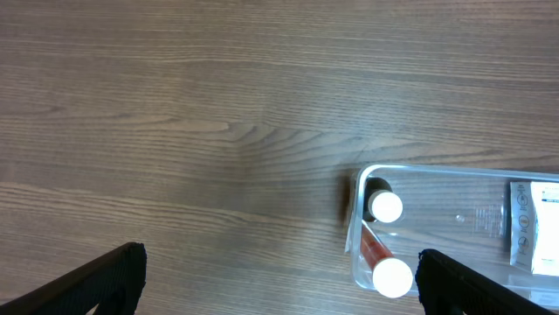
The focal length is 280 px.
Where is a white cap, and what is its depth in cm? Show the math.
Position in the image: (393, 276)
Edges: (377, 263), (407, 292)
Size in pixels = √((407 − 377)² + (292 − 263)²) = 42 px
Physical size ≈ 3.5 cm
Depth = focal length × physical size ÷ size in pixels = 280 × 3.5 ÷ 42 = 23.3 cm
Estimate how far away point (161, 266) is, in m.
0.403
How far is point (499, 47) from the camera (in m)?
0.382
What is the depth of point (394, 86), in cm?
38.9
